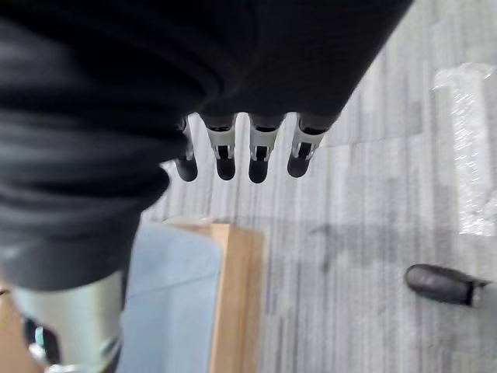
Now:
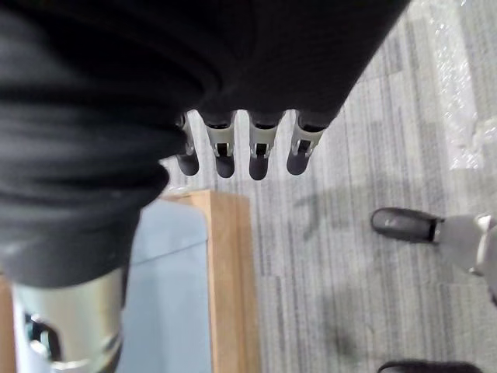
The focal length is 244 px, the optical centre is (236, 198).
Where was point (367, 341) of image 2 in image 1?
out of view
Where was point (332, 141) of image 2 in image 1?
[348, 190]
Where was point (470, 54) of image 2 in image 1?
[490, 125]
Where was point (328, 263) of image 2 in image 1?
[334, 311]
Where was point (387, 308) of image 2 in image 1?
[390, 367]
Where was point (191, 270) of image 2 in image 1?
[198, 300]
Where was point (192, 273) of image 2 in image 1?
[199, 304]
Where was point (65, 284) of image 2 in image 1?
on the gripper
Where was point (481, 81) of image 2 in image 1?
out of view
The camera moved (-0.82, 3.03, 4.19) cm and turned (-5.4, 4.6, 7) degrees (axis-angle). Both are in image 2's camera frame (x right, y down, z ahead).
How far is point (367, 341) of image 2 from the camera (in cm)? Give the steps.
Match in image 1: out of view, so can't triangulate
Depth by eye: about 59.7 cm
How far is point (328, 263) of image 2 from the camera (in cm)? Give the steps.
Match in image 1: (334, 311)
Lens distortion: small
Without the rotation = (334, 311) rotated by (5.4, -4.6, -7) degrees = (320, 271)
Shift in x = 320 - 328 = -8 px, too small to triangulate
Depth by eye: about 63.4 cm
